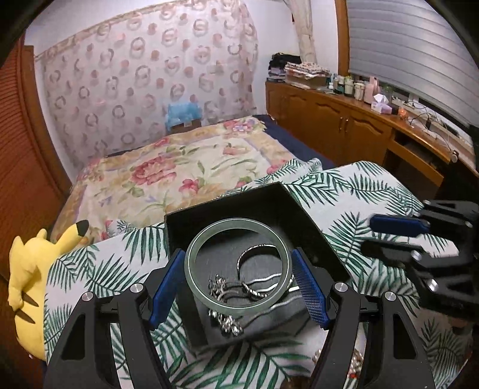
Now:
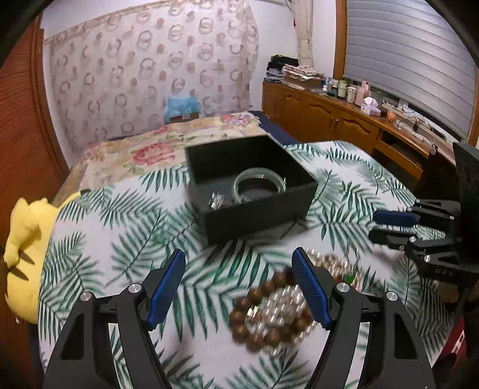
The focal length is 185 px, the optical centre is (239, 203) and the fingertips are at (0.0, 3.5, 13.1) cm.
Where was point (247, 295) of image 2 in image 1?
out of view
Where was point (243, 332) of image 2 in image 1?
out of view
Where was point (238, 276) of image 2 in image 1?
[244, 382]
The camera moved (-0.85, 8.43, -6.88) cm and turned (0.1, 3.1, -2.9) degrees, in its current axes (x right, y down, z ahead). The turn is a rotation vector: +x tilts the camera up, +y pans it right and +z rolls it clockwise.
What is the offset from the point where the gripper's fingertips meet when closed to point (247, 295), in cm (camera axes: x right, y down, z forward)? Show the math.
Same point in image 1: out of view, so can't triangulate
Estimated depth ≈ 15.0 cm
Right of the camera ≈ 0.7 cm
Down from the camera ≈ 8.1 cm
Offset = (right, down, depth) − fingertips = (0.7, 8.1, 15.0) − (0.0, 3.5, 13.1) = (0.7, 4.6, 1.9) cm
Between the fingers? no
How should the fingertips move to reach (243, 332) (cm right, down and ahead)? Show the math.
Same point in image 1: out of view, so can't triangulate
Estimated depth ≈ 11.9 cm
Right of the camera ≈ 0.3 cm
Down from the camera ≈ 10.1 cm
Offset = (right, down, depth) − fingertips = (0.3, 10.1, 11.9) − (0.0, 3.5, 13.1) = (0.3, 6.6, -1.2) cm
Between the fingers? no
